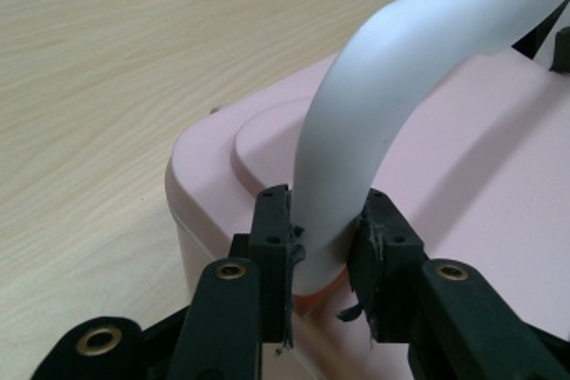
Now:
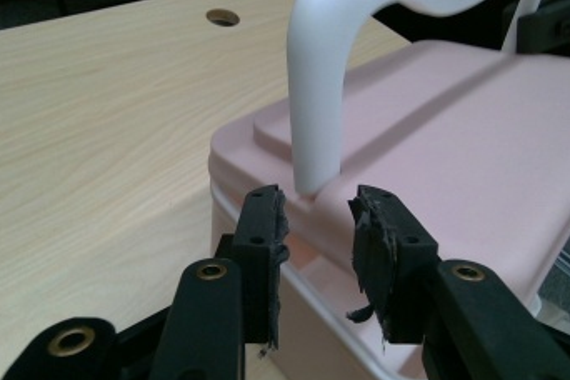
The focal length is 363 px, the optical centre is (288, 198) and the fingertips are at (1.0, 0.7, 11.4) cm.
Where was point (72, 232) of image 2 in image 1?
[25, 236]
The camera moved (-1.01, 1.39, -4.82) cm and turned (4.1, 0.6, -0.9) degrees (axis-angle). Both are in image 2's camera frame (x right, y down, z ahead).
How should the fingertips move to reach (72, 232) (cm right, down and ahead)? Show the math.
In image 1: (25, 236)
Lens distortion: small
With the camera's turn undone = (25, 236) rotated by (-4.1, -0.6, 0.9) degrees = (16, 259)
Parallax in x = 16 - 72 = -56 px
Pixels from centre = 16 - 288 = -272 px
Depth = (focal length × move right - pixels from centre × move ahead) / parallax = (363 × (-1.01) - (-272) × (-4.82)) / (-56) = (-366.63 - 1311.04) / (-56) = -1677.67 / (-56) = 30.0 cm
Right of the camera = (x - centre x) × depth / focal length = (72 - 288) × 30.0 / 363 = -17.9 cm
Down from the camera = (y - centre y) × depth / focal length = (232 - 198) × 30.0 / 363 = 2.8 cm
From the fingertips = (right, down, depth) - fingertips = (-17.9, 2.8, 30.0) - (1.0, 0.7, 11.4) = (-18.9, 2.1, 18.6) cm
Between the fingers? no
